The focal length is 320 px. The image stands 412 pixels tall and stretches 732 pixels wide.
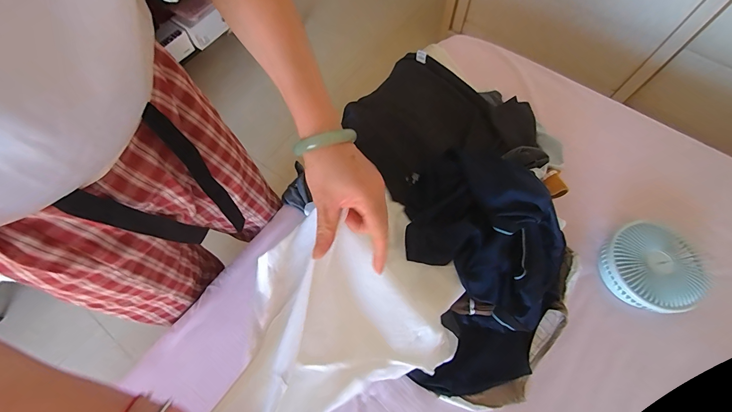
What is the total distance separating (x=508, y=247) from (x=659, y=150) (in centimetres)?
59.0

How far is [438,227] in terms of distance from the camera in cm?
60.7

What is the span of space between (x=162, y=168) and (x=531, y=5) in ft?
4.654

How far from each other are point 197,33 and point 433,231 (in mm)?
1303

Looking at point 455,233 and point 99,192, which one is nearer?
point 99,192

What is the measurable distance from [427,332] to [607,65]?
1.346 m

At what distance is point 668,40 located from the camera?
108.4 centimetres

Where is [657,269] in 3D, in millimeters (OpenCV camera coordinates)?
(588, 128, 656)

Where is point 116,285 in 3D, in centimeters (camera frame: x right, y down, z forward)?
(-38.5, 12.2, 50.2)

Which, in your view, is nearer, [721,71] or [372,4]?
[721,71]

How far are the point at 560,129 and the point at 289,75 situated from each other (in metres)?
0.800

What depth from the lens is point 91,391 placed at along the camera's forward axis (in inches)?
11.50

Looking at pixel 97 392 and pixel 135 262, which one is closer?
pixel 97 392

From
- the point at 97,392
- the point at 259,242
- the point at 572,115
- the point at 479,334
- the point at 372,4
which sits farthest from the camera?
the point at 372,4

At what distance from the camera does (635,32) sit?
44.10 inches

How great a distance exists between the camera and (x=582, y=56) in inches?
50.01

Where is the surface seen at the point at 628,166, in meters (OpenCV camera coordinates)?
(0.664, -0.101, 0.821)

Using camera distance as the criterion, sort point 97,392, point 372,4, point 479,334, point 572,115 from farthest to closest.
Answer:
point 372,4 > point 572,115 > point 479,334 > point 97,392

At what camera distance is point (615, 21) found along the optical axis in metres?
1.131

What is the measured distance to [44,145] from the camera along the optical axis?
214mm

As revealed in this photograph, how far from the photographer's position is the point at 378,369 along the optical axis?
412 millimetres

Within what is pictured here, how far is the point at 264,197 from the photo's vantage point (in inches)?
28.86

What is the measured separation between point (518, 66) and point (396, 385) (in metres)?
0.898
